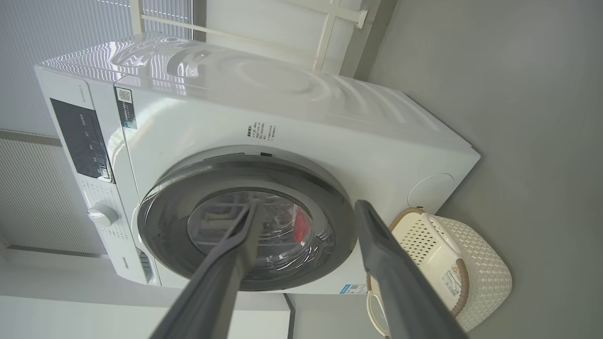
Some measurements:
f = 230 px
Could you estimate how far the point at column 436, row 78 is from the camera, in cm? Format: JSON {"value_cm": 67.0}
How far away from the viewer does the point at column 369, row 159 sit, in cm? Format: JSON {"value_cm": 45.5}
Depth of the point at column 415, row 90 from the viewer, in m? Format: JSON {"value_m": 0.761}
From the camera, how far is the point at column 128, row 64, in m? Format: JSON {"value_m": 0.399}
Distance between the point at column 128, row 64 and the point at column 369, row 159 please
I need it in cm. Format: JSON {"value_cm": 46.9}
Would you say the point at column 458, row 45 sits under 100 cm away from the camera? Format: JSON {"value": true}
